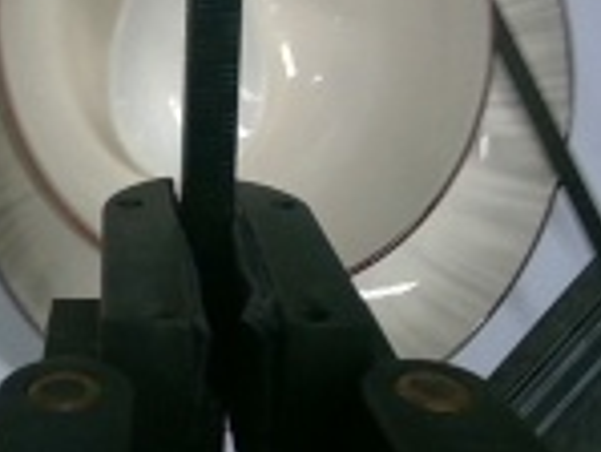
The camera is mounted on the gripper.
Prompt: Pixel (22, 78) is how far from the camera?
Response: That's 19.2cm.

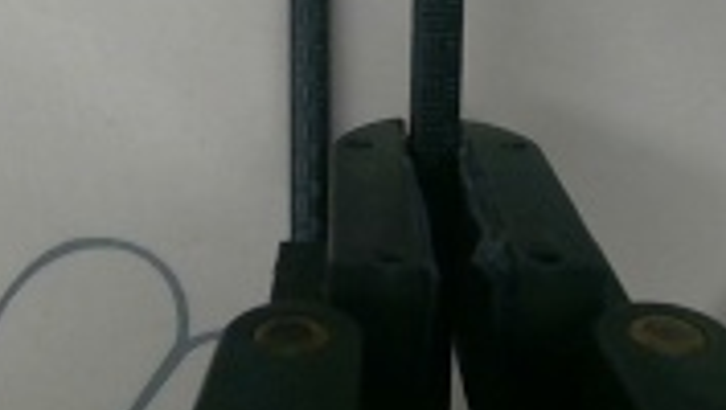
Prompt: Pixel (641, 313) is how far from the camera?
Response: That's 7.5cm.

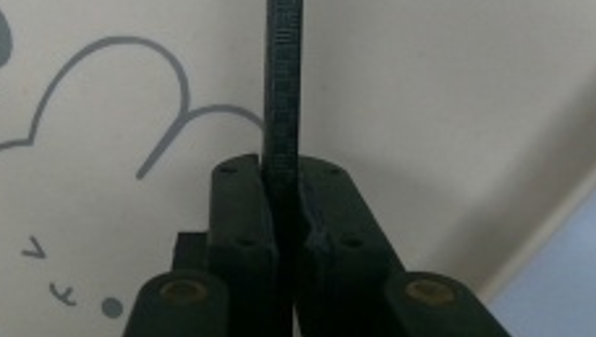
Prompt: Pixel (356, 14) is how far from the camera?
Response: That's 10.8cm.

